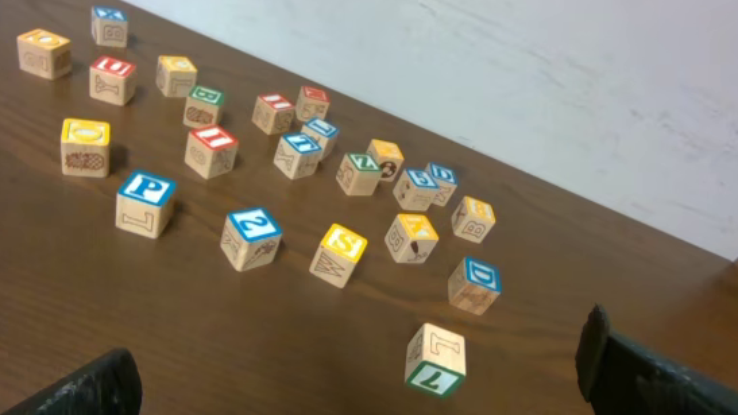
[request] I'm checking: the point at <545, 107> further than 1.2 metres from the camera?
[reply] No.
[request] Work out how far the point at <545, 107> is from the point at <688, 88>. In m, please. No need to be exact.
[reply] 0.16 metres.
[request] In the actual world, the point at <475, 372> is how far from the point at <257, 140>? In m, please. No need to be exact.
[reply] 0.29 metres.
[request] For the log: distance between the point at <699, 202> and the point at <427, 84>? In m, please. No need to be exact.
[reply] 0.41 metres.
[request] From the camera, how far is the point at <427, 84>? In m, please. No need to be exact.
[reply] 0.59 metres.
[request] Checking: how far is the point at <688, 88> from my camera right now? In m, please. No need to be exact.
[reply] 0.54 metres.
